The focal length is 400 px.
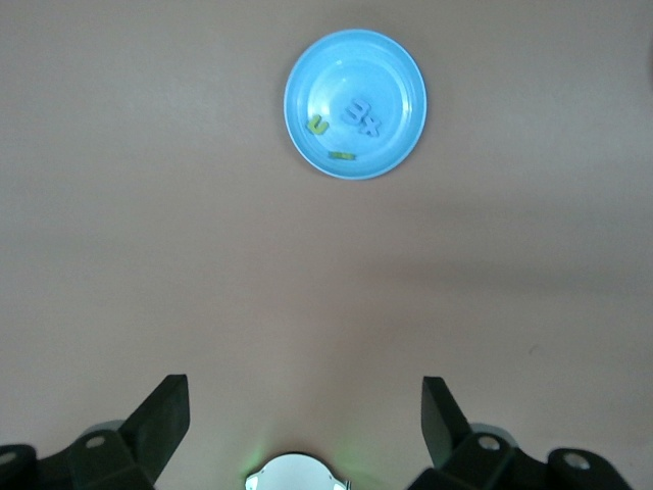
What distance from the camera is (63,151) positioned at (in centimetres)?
60.4

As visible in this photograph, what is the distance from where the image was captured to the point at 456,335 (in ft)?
2.176

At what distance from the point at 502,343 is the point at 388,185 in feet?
1.092

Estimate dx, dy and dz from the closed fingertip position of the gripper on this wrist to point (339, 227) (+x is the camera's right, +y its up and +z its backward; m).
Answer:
(0.025, 0.097, -0.457)

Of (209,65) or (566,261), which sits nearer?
(209,65)

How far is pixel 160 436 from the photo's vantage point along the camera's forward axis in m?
0.127

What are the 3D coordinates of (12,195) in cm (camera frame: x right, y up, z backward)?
(-50.4, 8.6, -62.3)

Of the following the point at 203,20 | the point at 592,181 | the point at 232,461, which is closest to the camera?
the point at 203,20

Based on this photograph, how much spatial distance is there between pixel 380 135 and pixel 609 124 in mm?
336

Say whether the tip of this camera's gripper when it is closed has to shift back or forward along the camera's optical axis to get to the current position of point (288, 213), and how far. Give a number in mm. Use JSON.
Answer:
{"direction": "forward", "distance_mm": 455}

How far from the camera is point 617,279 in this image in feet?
2.071

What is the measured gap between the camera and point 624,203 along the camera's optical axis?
0.601 m

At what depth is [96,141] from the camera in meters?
0.599

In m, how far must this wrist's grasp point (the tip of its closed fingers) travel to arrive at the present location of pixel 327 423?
0.605

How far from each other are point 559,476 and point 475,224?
1.835 feet

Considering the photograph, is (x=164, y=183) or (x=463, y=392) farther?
(x=463, y=392)

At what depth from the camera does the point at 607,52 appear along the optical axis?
1.801ft

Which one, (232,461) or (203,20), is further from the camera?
(232,461)

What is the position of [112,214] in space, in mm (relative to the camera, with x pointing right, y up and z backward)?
(-346, 55, -627)

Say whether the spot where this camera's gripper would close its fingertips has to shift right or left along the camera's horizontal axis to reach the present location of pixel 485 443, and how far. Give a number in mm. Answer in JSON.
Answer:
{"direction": "right", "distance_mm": 51}

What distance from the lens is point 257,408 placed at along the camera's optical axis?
2.332 ft

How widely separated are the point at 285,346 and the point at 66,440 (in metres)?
0.466

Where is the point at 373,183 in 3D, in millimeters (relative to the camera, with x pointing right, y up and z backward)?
(67, 101, -603)

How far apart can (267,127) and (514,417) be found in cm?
64.9

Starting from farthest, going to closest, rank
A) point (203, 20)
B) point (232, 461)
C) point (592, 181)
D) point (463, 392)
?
point (232, 461) > point (463, 392) > point (592, 181) > point (203, 20)

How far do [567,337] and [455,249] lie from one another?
251mm

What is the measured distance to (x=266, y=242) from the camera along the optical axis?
63.1 centimetres
